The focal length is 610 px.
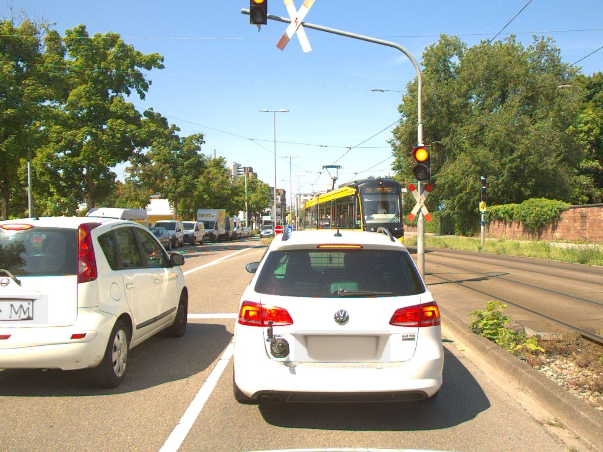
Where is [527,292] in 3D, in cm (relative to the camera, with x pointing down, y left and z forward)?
(124, -445, 1184)

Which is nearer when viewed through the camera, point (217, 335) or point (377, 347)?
point (377, 347)

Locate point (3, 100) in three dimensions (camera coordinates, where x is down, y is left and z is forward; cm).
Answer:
(-489, 1217, 2544)

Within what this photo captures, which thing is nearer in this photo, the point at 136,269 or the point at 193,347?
the point at 136,269

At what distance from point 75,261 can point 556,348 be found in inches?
217

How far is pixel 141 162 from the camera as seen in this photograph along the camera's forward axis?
39540 mm

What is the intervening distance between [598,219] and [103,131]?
2863 cm

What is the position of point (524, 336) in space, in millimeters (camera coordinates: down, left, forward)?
(1353, -2880, 7737)

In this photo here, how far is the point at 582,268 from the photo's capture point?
1744 centimetres

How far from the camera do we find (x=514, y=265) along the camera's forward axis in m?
19.3

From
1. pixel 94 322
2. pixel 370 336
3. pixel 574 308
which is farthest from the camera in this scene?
pixel 574 308

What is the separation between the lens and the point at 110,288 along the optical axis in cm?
559

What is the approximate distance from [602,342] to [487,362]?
1631 mm

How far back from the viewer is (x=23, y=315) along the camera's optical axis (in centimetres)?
537

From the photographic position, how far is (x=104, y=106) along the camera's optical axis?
1309 inches

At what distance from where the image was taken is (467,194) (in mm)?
51271

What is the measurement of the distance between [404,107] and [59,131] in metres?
34.9

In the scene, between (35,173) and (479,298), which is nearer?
(479,298)

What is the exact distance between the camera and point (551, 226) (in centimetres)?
3713

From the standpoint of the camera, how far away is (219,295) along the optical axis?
1329 centimetres

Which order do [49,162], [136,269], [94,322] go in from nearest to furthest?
[94,322] → [136,269] → [49,162]

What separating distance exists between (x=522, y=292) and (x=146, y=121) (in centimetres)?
2530

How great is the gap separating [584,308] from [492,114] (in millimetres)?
43664
